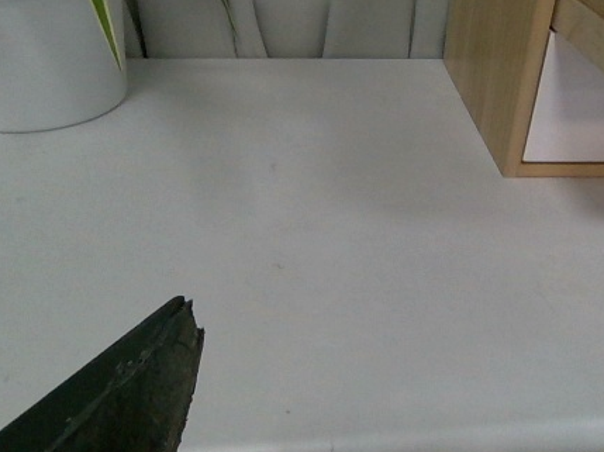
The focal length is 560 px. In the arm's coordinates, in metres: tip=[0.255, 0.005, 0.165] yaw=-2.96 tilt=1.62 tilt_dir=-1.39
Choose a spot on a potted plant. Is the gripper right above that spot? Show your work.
Potted plant: pixel (24, 37)
Spot straight below the gripper: below the image
Error right in the image ≈ -0.268 m
Error up in the image ≈ 0.350 m
Image right, in the arm's axes = (cos(yaw), sin(yaw)) = (cos(-2.96), sin(-2.96)) = (-0.984, -0.181)
Image up, in the arm's axes = (-sin(yaw), cos(yaw)) = (0.181, -0.984)
Move = error right × image right + error up × image up = -0.268 × (-0.984, -0.181) + 0.350 × (0.181, -0.984) = (0.327, -0.296) m
Target = tip + move = (0.255, 0.005) + (0.327, -0.296) = (0.582, -0.291) m
Length of the move = √(0.327² + (-0.296)²) = 0.441 m
Lined up (within 0.02 m)? 0.441 ≥ 0.02, so no
